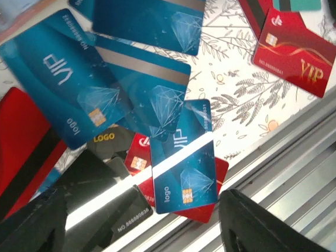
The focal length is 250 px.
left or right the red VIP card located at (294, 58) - Right
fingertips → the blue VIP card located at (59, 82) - 11.2 cm
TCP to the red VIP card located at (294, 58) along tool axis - 15.6 cm
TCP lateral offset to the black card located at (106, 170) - Left by 2.7 cm
